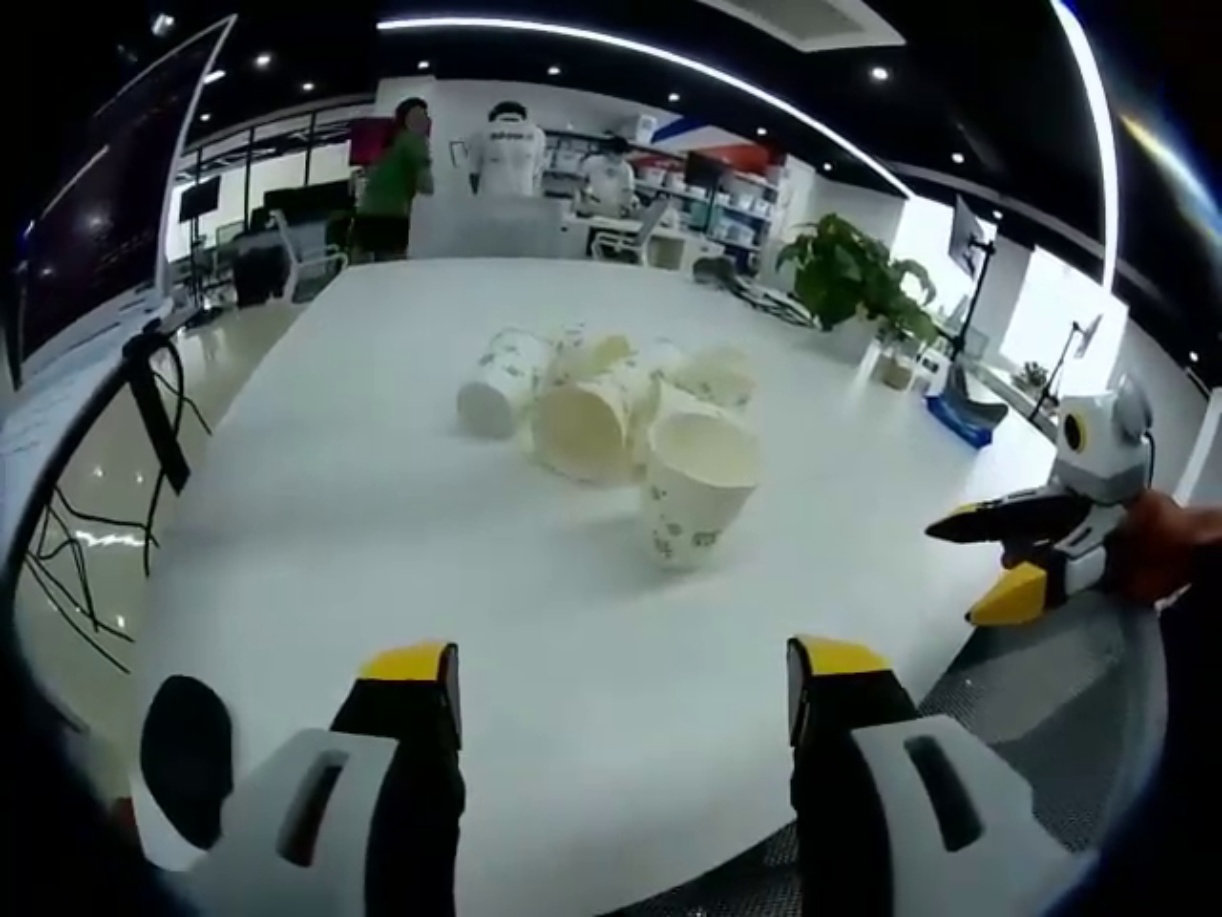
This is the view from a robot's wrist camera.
If a background remover erased everything farther away than the nearer of the potted plant near (846, 276) and the paper cup near (697, 482), would the potted plant near (846, 276) be erased? Yes.
Trimming the image from the top edge downward, which of the potted plant near (846, 276) or the paper cup near (697, 482) stays visible longer? The paper cup.
If you kept only the pixel columns with index below width / 2, would the potted plant near (846, 276) still be visible? No.
